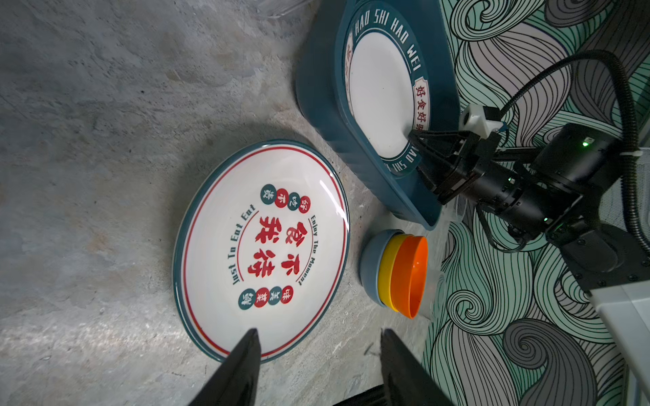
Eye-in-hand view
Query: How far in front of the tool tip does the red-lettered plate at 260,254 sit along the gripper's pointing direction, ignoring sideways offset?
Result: Projected onto the approach axis, the distance from the fingertips to the red-lettered plate at 260,254 comes to 12cm.
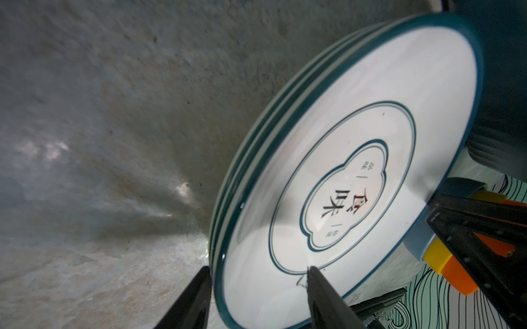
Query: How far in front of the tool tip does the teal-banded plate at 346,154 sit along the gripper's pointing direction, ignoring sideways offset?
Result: Projected onto the approach axis, the distance from the fingertips to the teal-banded plate at 346,154 comes to 4cm.
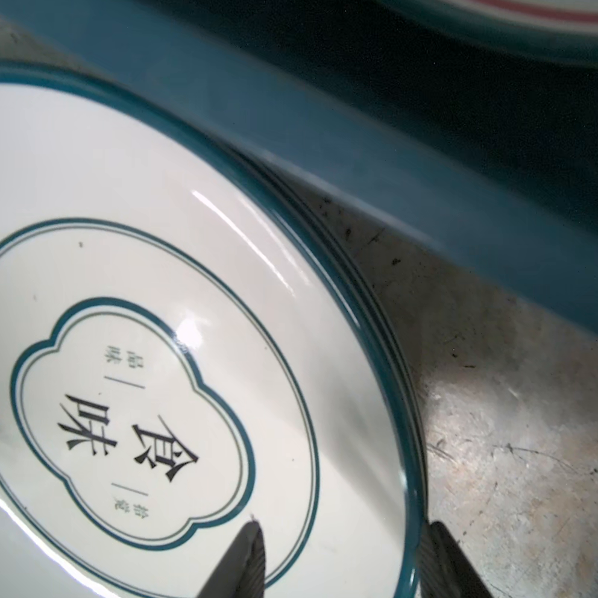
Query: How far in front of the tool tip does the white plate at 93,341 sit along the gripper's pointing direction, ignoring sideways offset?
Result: Projected onto the approach axis, the distance from the fingertips to the white plate at 93,341 comes to 5cm.
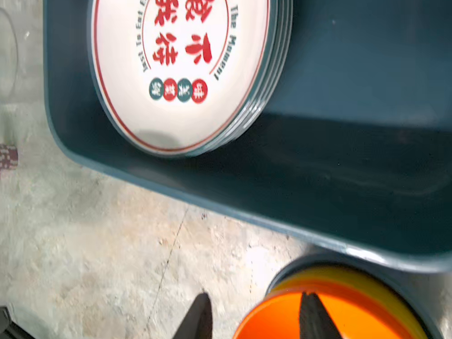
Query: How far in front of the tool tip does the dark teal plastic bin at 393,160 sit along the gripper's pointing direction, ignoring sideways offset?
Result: Projected onto the approach axis, the distance from the fingertips to the dark teal plastic bin at 393,160 comes to 11cm.
